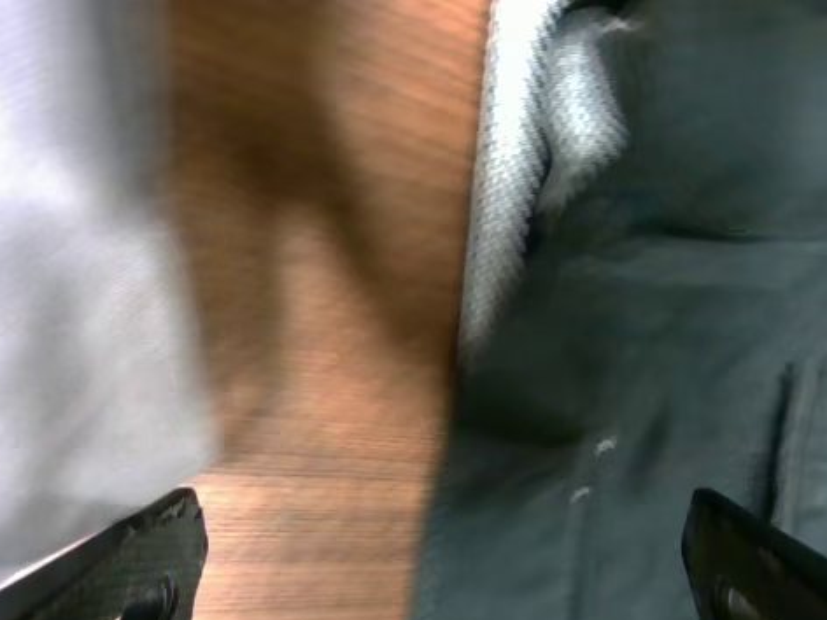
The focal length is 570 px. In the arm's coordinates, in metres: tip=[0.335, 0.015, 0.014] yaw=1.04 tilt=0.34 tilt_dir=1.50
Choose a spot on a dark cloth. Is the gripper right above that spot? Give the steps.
Dark cloth: pixel (750, 347)
Spot straight below the gripper: (403, 432)
Offset right in the picture: about 0.096 m
Offset up in the picture: about 0.008 m
Picture right, in the arm's axes = (cos(yaw), sin(yaw)) = (cos(1.04), sin(1.04)) = (0.506, 0.862)
Picture up, in the arm's axes = (-sin(yaw), cos(yaw)) = (-0.862, 0.506)
Move = offset right * picture right + offset up * picture up = 0.096 * (0.506, 0.862) + 0.008 * (-0.862, 0.506) = (0.042, 0.087) m
New position = tip + move = (0.335, 0.015) + (0.042, 0.087) = (0.377, 0.102) m
Length of the move = sqrt(0.042^2 + 0.087^2) = 0.097 m
Lined up (within 0.02 m)? 0.097 >= 0.02, so no
